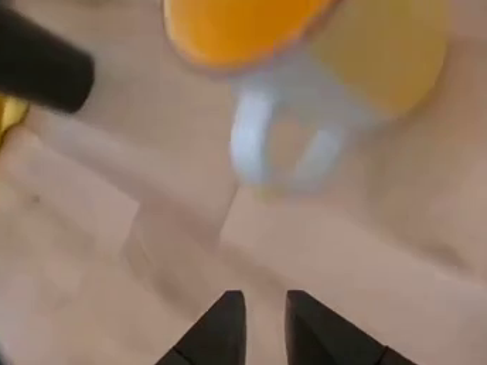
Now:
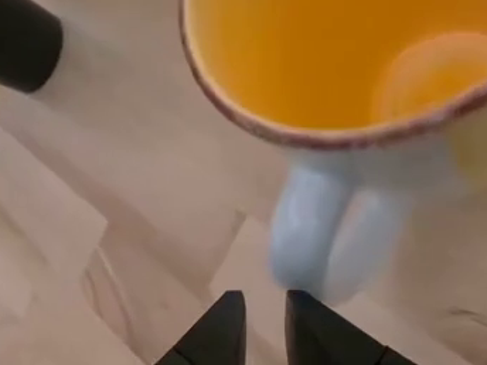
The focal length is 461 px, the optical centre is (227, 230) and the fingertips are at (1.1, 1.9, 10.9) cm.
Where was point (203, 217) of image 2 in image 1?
[210, 185]
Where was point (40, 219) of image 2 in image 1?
[86, 212]
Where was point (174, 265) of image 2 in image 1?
[191, 227]
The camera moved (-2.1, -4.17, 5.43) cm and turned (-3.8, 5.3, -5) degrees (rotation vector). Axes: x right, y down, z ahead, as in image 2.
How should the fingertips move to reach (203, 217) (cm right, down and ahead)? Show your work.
Match in image 1: (210, 185)
Lens distortion: small
With the camera's turn undone = (210, 185) rotated by (3.8, -5.3, 5) degrees = (172, 150)
Shift in y = 150 - 217 = -67 px
Pixels from centre = 150 - 230 = -80 px
Depth = (focal length * move down - pixels from centre * move ahead) / shift = (461 * (-4.17) - (-80) * 5.43) / (-67) = (-1922.37 - (-434.4)) / (-67) = -1487.97 / (-67) = 22.2 cm
Right of the camera = (x - centre x) * depth / focal length = (203 - 227) * 22.2 / 461 = -1.2 cm
Down from the camera = (y - centre y) * depth / focal length = (217 - 230) * 22.2 / 461 = -0.6 cm
From the fingertips = (right, down, depth) - fingertips = (-1.2, -0.6, 22.2) - (1.1, 1.9, 10.9) = (-2.3, -2.5, 11.3) cm
Is that point where the fingertips would close? no
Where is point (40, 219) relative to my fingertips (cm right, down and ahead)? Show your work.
Match in image 1: (86, 212)
Lens distortion: small
With the camera's turn undone = (86, 212) rotated by (3.8, -5.3, 5) degrees = (41, 166)
Shift in y = 166 - 219 = -53 px
Pixels from centre = 166 - 230 = -64 px
Depth = (focal length * move down - pixels from centre * move ahead) / shift = (461 * (-4.17) - (-64) * 5.43) / (-53) = (-1922.37 - (-347.52)) / (-53) = -1574.85 / (-53) = 29.7 cm
Right of the camera = (x - centre x) * depth / focal length = (40 - 227) * 29.7 / 461 = -12.0 cm
Down from the camera = (y - centre y) * depth / focal length = (219 - 230) * 29.7 / 461 = -0.7 cm
From the fingertips = (right, down, depth) - fingertips = (-12.0, -0.7, 29.7) - (1.1, 1.9, 10.9) = (-13.1, -2.6, 18.8) cm
Is that point where the fingertips would close? no
